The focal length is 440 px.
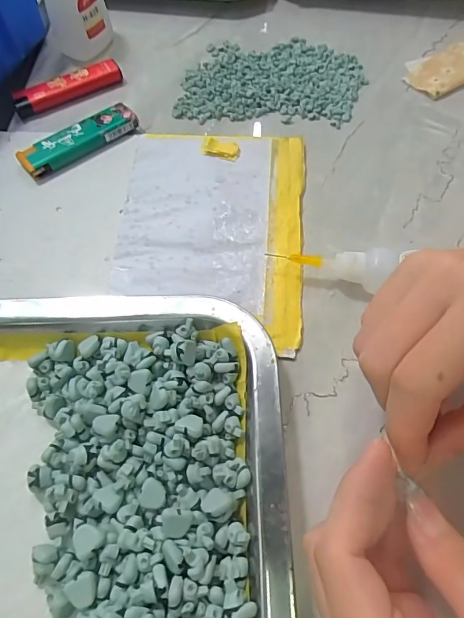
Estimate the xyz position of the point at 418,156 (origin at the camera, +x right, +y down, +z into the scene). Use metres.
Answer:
(0.122, -0.100, 0.288)

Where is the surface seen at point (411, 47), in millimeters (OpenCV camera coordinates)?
(139, -202, 339)

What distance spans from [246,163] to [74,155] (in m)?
0.113

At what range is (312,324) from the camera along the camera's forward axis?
0.236 metres

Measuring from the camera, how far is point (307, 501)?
0.200m

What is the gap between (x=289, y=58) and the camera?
0.331 meters

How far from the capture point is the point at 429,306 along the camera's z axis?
0.503ft

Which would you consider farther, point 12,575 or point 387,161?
point 387,161

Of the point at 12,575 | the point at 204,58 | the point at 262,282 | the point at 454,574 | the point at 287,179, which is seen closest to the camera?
the point at 454,574

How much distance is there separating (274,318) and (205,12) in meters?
0.282

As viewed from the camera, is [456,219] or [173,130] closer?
[456,219]

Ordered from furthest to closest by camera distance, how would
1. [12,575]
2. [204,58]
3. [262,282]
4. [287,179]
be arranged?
[204,58]
[287,179]
[262,282]
[12,575]

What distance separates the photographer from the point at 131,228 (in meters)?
0.263

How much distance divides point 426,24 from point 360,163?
0.533 ft

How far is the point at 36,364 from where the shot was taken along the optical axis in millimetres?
222

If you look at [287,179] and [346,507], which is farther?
[287,179]

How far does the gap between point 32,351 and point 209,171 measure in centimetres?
15.1

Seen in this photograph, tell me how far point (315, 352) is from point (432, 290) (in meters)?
0.085

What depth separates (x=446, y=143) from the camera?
0.965 ft

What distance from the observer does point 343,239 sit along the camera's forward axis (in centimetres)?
26.2

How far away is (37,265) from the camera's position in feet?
0.842

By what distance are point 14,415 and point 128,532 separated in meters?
0.087

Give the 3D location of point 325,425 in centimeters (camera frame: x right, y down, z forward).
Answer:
(4.6, 5.7, 21.5)
